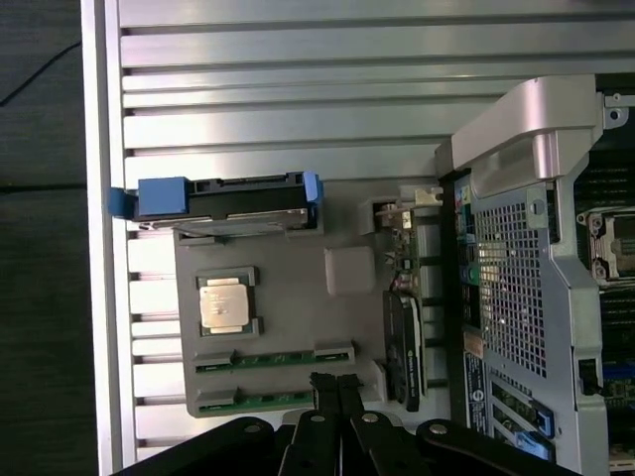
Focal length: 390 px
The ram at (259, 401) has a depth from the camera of 0.354 m.
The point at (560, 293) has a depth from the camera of 0.220 m.
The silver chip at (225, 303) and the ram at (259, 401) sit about 0.094 m from each other.
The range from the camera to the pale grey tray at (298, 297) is 0.369 m.
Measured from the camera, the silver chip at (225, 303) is 0.354 m away.
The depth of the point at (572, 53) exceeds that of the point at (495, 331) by 0.086 m.
